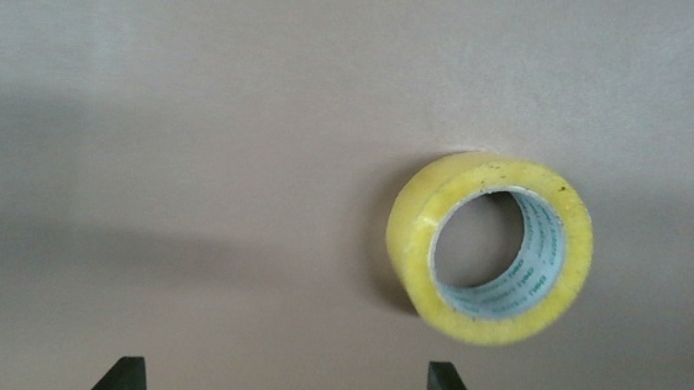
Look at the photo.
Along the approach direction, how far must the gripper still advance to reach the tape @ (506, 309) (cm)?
12.6 cm.
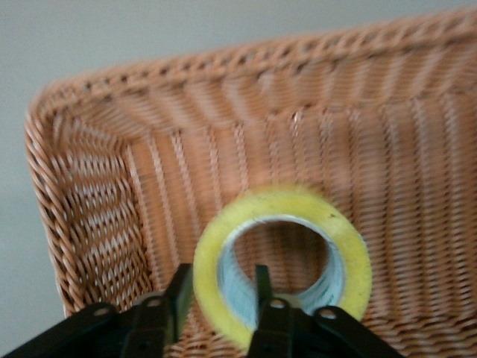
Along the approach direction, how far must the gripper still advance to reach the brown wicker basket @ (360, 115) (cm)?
6.4 cm.
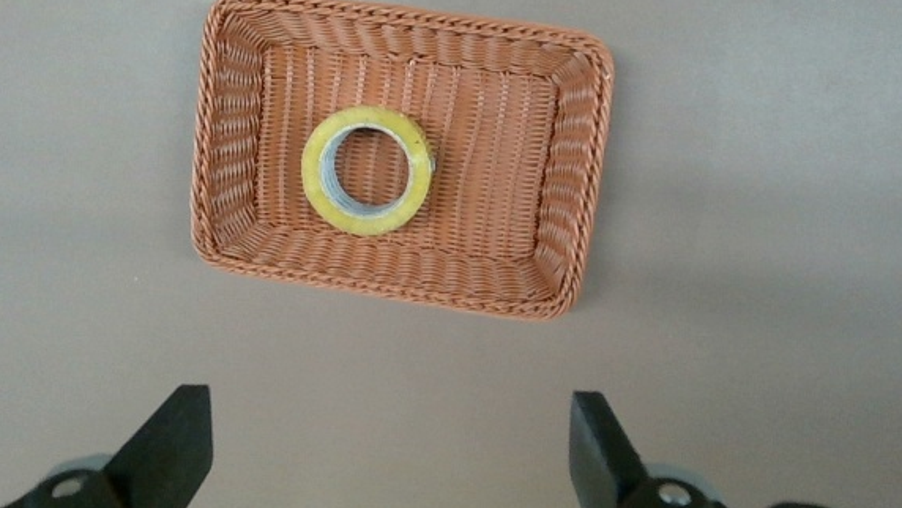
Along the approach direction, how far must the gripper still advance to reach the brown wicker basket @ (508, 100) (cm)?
41.1 cm.
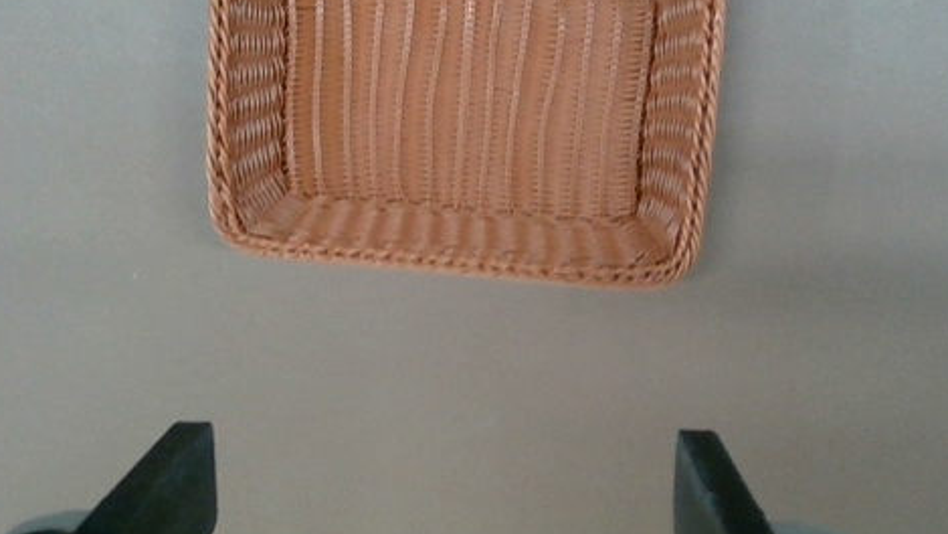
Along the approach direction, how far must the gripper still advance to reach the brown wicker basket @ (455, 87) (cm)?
43.7 cm.
